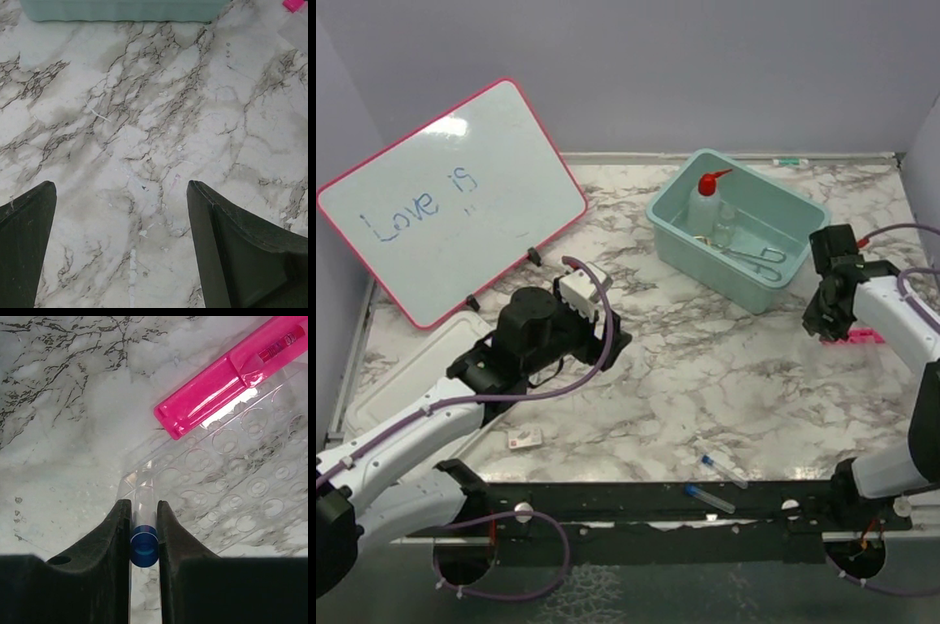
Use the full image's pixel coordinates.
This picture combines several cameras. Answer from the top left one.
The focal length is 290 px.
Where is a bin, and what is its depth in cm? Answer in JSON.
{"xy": [125, 3], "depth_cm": 33.0}
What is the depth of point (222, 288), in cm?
9.4
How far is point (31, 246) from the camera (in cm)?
11.1
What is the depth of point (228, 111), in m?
0.348
